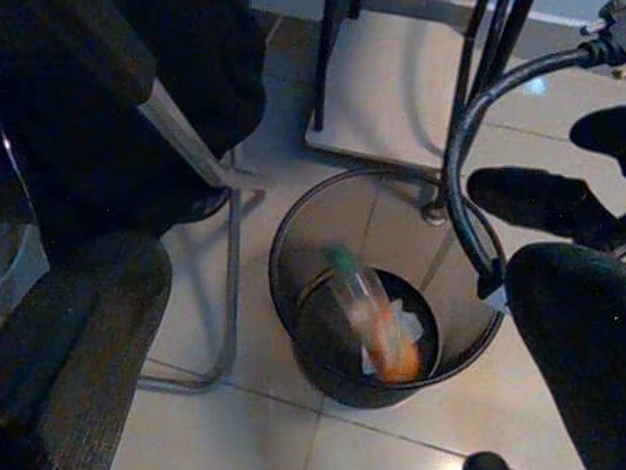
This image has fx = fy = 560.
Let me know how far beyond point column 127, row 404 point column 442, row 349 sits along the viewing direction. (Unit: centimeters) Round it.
62 cm
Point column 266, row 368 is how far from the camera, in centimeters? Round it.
78 cm
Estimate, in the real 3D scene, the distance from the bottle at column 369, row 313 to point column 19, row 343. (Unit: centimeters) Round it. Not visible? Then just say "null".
69 cm
